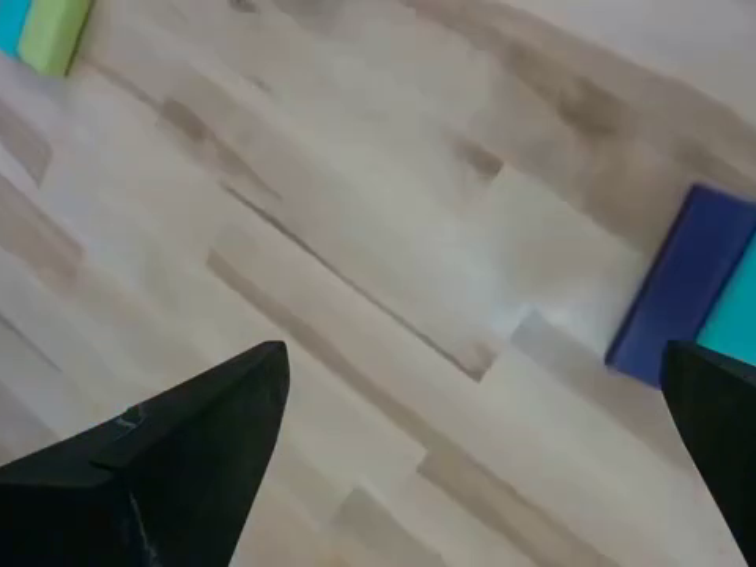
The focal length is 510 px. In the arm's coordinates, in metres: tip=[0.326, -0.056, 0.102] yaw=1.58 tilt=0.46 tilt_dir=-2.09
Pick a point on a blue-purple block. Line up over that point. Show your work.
Blue-purple block: pixel (718, 219)
Where the gripper would land: (571, 293)
Offset right in the image ≈ 0.052 m
Offset up in the image ≈ 0.032 m
Image right, in the arm's axes = (cos(yaw), sin(yaw)) = (cos(1.58), sin(1.58)) = (-0.009, 1.000)
Image up, in the arm's axes = (-sin(yaw), cos(yaw)) = (-1.000, -0.009)
Move = offset right × image right + offset up × image up = 0.052 × (-0.009, 1.000) + 0.032 × (-1.000, -0.009) = (-0.032, 0.052) m
Target = tip + move = (0.326, -0.056) + (-0.032, 0.052) = (0.294, -0.004) m
Length of the move = √((-0.032)² + 0.052²) = 0.061 m
Lined up to begin with (within 0.02 m)? 0.061 ≥ 0.02, so no
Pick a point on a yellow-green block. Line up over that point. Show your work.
Yellow-green block: pixel (51, 57)
Where the gripper would land: (571, 293)
Offset right in the image ≈ -0.278 m
Offset up in the image ≈ 0.117 m
Image right, in the arm's axes = (cos(yaw), sin(yaw)) = (cos(1.58), sin(1.58)) = (-0.009, 1.000)
Image up, in the arm's axes = (-sin(yaw), cos(yaw)) = (-1.000, -0.009)
Move = offset right × image right + offset up × image up = -0.278 × (-0.009, 1.000) + 0.117 × (-1.000, -0.009) = (-0.114, -0.279) m
Target = tip + move = (0.326, -0.056) + (-0.114, -0.279) = (0.212, -0.335) m
Length of the move = √((-0.114)² + (-0.279)²) = 0.301 m
Lined up to begin with (within 0.02 m)? 0.301 ≥ 0.02, so no
